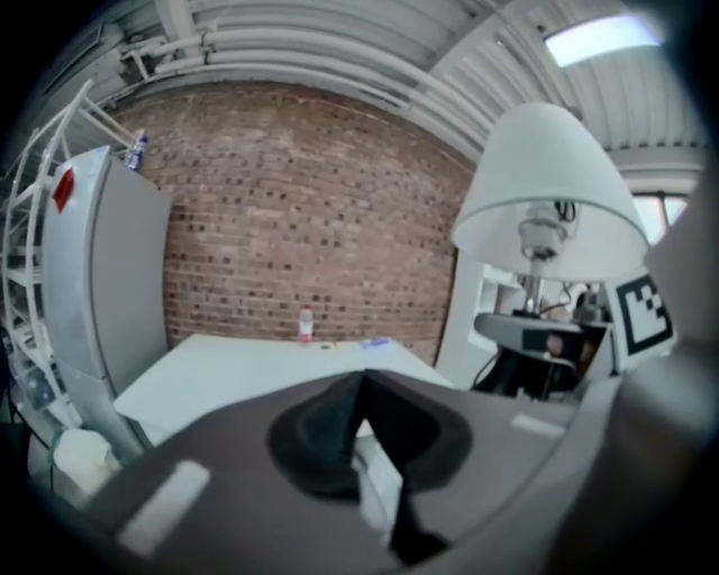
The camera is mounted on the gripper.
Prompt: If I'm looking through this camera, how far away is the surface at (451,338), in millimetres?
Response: 1271 mm

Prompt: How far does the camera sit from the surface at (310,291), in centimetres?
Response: 98.0 cm

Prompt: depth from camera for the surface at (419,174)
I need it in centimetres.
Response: 113.6 cm

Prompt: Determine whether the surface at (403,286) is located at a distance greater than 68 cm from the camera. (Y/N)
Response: Y

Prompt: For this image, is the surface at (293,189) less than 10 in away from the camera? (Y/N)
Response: N

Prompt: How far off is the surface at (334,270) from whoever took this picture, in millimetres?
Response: 1013 mm

